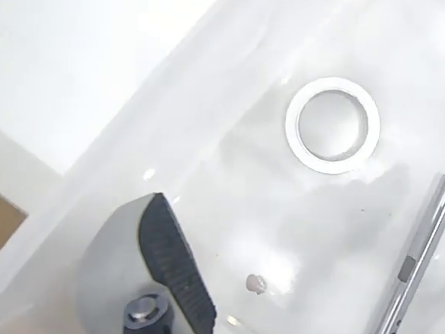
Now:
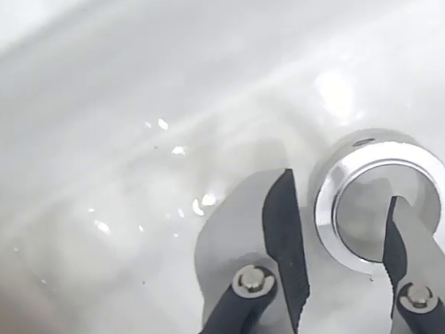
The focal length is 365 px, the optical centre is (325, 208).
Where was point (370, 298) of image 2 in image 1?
[351, 216]
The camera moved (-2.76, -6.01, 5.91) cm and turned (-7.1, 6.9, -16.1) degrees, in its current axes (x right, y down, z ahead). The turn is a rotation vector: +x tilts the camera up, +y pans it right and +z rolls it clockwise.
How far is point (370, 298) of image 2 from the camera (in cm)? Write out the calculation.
In image 1: (351, 216)
Lens distortion: small
With the camera's turn undone = (351, 216) rotated by (7.1, -6.9, 16.1) degrees = (311, 172)
Parallax in y = 172 - 298 = -126 px
Pixels from centre = 172 - 208 = -36 px
Depth = (focal length * move down - pixels from centre * move ahead) / parallax = (365 * (-6.01) - (-36) * 5.91) / (-126) = (-2193.65 - (-212.76)) / (-126) = -1980.89 / (-126) = 15.7 cm
